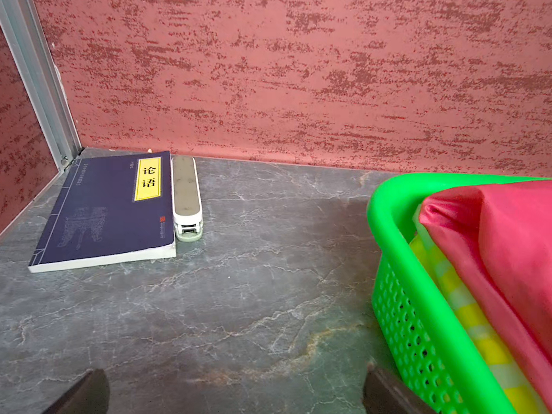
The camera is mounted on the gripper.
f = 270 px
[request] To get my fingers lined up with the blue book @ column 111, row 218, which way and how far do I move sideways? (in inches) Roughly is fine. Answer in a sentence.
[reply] Lining my fingers up with the blue book @ column 111, row 218 takes a sideways move of 5 in left.
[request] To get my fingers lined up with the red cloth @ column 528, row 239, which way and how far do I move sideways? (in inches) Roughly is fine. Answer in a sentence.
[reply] Lining my fingers up with the red cloth @ column 528, row 239 takes a sideways move of 6 in right.
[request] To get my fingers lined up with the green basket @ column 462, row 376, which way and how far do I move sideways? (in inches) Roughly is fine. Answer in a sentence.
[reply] Lining my fingers up with the green basket @ column 462, row 376 takes a sideways move of 4 in right.
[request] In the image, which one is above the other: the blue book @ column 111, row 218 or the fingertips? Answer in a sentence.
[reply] The blue book @ column 111, row 218 appears above the fingertips in the image.
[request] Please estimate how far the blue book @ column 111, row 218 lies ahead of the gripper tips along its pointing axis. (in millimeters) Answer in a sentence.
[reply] To be level with the blue book @ column 111, row 218, the gripper must still advance 202 mm.
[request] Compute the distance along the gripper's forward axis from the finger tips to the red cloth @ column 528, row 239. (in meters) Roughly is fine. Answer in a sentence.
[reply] To be level with the red cloth @ column 528, row 239, the gripper must still advance 0.06 m.
